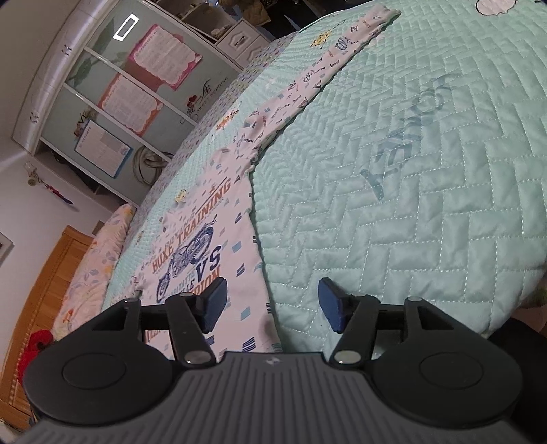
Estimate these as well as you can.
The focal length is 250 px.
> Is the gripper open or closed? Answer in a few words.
It is open.
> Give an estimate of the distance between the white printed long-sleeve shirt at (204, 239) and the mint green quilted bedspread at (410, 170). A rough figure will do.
29 cm
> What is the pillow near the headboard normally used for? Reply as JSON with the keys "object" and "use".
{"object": "pillow", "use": "resting the head on while lying down or sleeping"}
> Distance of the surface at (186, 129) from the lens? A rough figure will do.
About 236 cm.
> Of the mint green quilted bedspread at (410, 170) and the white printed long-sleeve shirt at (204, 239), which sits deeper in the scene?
The white printed long-sleeve shirt is the farther one.
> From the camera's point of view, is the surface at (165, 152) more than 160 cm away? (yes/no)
Yes
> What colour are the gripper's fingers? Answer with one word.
Black
